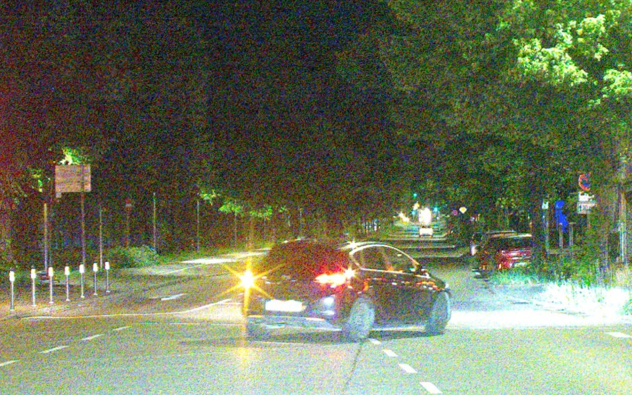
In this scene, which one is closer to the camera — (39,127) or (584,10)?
(584,10)

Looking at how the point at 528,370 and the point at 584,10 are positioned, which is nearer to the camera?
the point at 528,370

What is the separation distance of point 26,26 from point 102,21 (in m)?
3.62

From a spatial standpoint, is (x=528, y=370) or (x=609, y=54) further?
(x=609, y=54)

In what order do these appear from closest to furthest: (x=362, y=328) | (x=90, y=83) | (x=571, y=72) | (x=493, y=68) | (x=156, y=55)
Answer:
1. (x=362, y=328)
2. (x=571, y=72)
3. (x=493, y=68)
4. (x=90, y=83)
5. (x=156, y=55)

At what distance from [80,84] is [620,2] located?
89.7 feet

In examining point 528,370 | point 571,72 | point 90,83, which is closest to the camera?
point 528,370

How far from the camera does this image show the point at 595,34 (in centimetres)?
3913

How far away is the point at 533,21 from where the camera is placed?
39087mm

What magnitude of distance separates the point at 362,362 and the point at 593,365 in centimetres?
273

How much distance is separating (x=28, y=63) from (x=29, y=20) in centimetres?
134

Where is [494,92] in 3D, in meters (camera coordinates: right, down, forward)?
(3.67, -2.14, 40.83)

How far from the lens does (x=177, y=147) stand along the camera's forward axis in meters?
69.6

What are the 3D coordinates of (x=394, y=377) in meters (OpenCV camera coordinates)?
(0.84, 1.90, 21.07)

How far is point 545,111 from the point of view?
131ft

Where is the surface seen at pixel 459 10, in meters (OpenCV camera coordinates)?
(3.10, -4.03, 43.09)

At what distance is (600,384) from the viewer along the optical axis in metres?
20.5

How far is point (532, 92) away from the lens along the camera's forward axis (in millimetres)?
40046

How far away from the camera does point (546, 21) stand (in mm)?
39048

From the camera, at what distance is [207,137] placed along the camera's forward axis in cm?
7049

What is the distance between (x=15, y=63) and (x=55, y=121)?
2.83 metres

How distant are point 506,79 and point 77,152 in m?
22.8

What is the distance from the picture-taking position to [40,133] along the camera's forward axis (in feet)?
192
